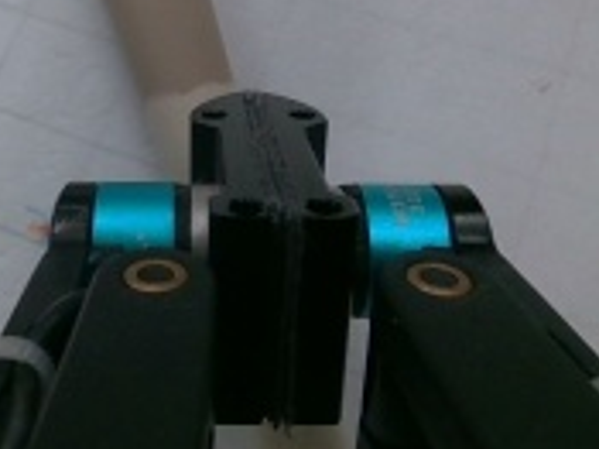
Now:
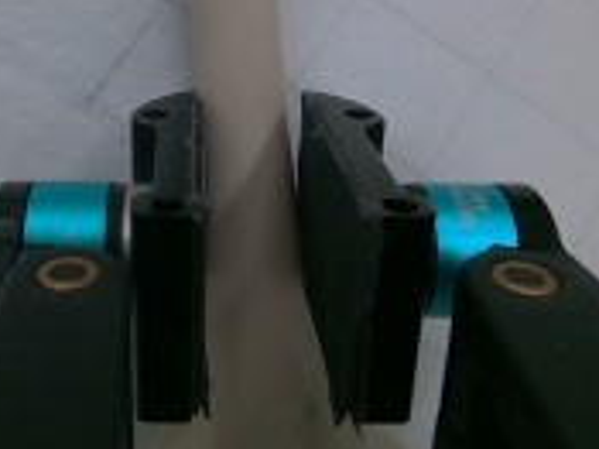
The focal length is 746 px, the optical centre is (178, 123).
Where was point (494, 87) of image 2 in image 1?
hidden
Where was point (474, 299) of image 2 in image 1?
on the gripper
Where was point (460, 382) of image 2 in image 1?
on the gripper
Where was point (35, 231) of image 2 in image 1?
on the gripper
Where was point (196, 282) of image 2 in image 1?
on the gripper
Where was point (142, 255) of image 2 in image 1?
on the gripper
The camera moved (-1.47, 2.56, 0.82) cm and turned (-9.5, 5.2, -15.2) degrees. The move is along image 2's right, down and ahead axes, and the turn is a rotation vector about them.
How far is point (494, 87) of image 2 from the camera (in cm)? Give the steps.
Same point in image 1: hidden, so can't triangulate
Depth by eye ≈ 11.5 cm
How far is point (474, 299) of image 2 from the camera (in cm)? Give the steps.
Same point in image 1: it moves with the camera, so can't triangulate
Depth by eye ≈ 6.6 cm
